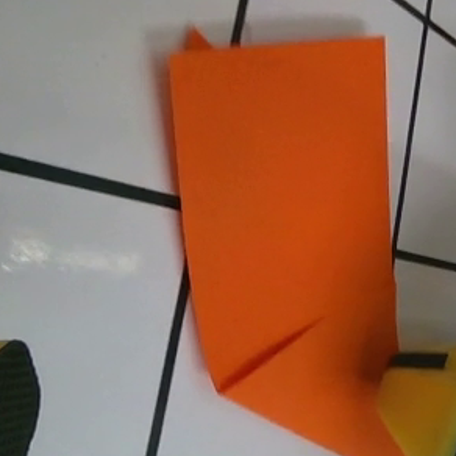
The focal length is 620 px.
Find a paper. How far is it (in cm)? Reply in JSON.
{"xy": [288, 222], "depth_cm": 20.0}
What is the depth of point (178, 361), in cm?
17.4
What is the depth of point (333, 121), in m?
0.214
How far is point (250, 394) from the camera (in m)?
0.190
